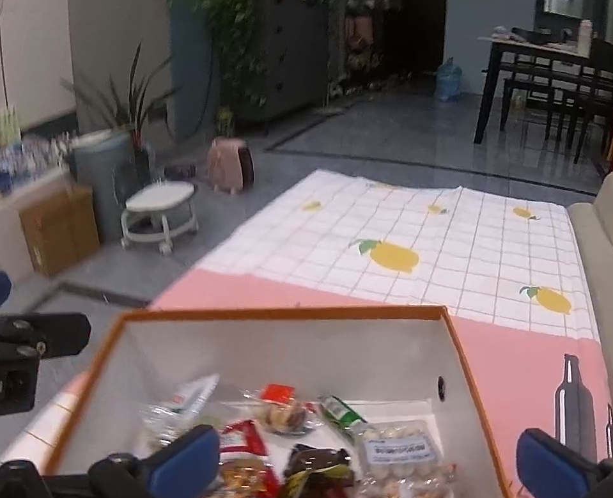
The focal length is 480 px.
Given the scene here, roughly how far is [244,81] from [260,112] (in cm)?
24.3

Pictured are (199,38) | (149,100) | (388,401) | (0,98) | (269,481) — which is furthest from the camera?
(199,38)

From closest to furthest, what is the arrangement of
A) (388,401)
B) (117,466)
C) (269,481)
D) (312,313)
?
1. (117,466)
2. (269,481)
3. (312,313)
4. (388,401)

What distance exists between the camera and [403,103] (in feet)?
13.890

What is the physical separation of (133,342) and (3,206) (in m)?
1.414

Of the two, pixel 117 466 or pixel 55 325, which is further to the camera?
pixel 55 325

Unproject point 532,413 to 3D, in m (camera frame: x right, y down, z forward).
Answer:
(0.225, 0.161, 0.422)

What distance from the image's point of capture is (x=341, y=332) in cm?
41.0

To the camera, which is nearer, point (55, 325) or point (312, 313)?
point (55, 325)

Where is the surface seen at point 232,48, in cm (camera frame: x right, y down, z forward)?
(-49.9, -128.8, 287.5)

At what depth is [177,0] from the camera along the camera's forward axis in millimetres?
2439

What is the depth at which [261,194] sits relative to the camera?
217.0 cm

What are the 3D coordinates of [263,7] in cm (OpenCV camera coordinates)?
(-31.6, -156.8, 283.2)

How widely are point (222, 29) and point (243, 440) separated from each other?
9.553 feet

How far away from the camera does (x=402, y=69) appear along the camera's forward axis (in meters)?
5.551

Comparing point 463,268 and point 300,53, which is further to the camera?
point 300,53

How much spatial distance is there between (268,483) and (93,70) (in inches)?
86.55

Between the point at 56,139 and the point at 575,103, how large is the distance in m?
3.348

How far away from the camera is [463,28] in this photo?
4.417m

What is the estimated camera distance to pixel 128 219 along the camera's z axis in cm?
169.9

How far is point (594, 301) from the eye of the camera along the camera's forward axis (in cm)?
61.8

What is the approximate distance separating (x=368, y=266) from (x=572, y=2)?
5000 mm

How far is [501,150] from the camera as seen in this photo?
2964 mm
